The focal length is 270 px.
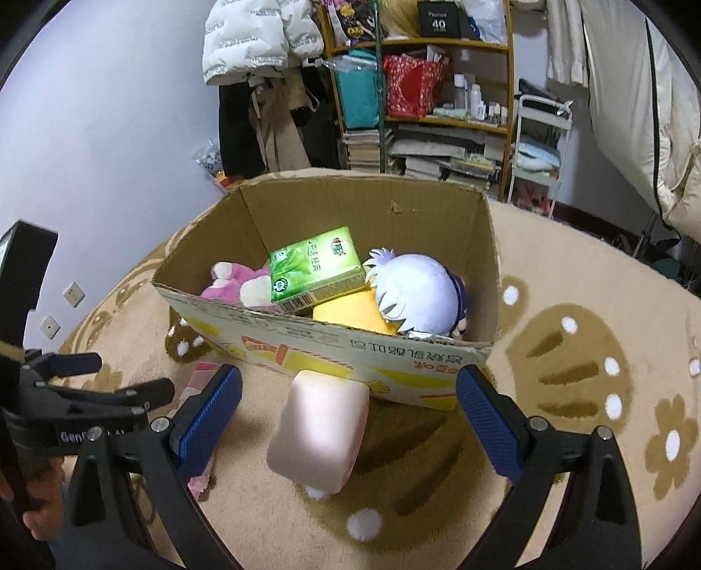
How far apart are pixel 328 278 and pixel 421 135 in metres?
1.013

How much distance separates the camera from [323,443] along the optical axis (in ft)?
0.477

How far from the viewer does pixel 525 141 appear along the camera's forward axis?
2.407ft

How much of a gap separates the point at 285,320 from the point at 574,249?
15.80 inches

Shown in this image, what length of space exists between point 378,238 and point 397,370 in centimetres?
14.9

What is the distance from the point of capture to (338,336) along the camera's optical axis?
13.3 cm

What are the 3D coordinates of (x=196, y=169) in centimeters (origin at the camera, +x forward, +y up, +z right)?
(103.9, 57.8, -72.7)

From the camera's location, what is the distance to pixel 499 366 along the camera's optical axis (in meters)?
0.204

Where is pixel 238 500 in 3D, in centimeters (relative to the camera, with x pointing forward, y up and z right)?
(15.6, -16.8, -8.9)

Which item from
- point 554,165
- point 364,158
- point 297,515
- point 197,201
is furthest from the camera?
point 197,201

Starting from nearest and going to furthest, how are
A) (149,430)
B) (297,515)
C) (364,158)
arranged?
(149,430)
(297,515)
(364,158)

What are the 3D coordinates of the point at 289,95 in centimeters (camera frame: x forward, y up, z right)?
(89.5, 82.0, -25.1)

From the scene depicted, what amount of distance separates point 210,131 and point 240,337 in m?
1.274

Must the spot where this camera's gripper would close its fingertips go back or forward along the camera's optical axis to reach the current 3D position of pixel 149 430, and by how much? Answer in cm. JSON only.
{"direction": "back", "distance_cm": 7.1}

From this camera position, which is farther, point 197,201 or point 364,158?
point 197,201

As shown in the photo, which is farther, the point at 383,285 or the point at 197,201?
the point at 197,201

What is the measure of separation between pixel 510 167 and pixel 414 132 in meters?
0.406

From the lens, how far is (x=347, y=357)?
151 millimetres

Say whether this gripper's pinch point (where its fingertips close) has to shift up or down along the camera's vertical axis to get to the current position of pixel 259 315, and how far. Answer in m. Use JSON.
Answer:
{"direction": "up", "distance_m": 0.024}

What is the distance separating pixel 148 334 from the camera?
0.281 metres

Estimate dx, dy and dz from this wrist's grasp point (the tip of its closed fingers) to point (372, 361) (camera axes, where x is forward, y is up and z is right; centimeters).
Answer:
(1.7, -0.2, 1.2)

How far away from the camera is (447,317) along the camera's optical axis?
17.2 centimetres

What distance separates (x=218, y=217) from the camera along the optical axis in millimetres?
241

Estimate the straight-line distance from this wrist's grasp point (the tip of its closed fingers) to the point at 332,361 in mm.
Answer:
36

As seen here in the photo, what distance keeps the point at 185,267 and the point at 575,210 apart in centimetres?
146.9

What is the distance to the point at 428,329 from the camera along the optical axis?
167 mm

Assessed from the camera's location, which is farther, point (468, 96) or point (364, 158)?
point (364, 158)
